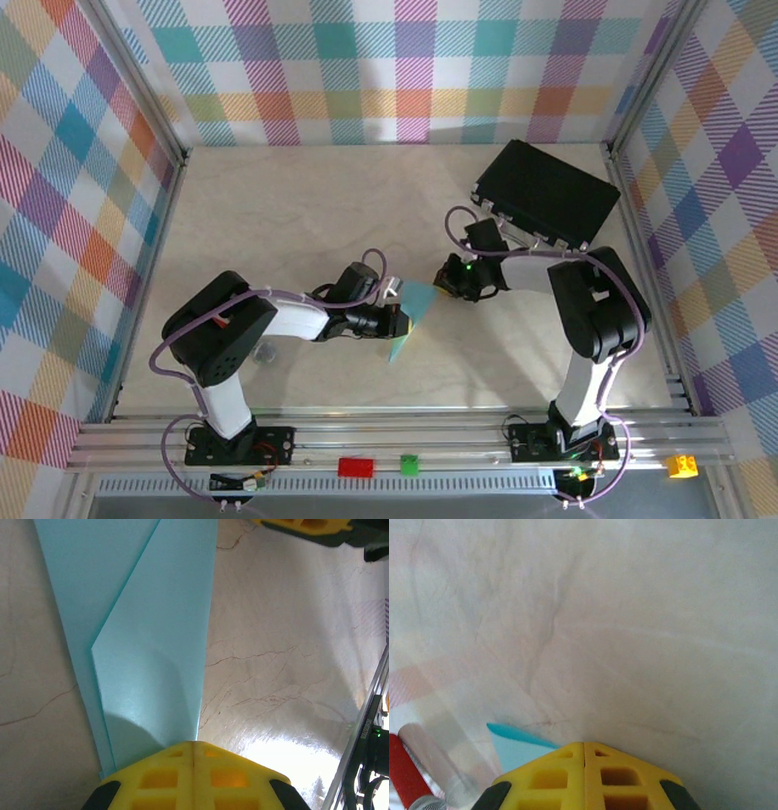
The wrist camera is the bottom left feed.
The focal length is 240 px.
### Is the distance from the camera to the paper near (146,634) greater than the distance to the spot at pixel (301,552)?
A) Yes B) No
B

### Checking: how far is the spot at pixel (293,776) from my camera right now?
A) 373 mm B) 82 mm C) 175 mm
C

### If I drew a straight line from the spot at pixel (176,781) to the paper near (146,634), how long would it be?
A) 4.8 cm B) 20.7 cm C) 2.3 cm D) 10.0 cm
A

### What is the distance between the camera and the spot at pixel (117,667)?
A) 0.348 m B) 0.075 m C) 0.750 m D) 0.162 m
B

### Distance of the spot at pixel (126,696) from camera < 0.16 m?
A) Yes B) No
A

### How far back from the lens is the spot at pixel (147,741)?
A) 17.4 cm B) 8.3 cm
B

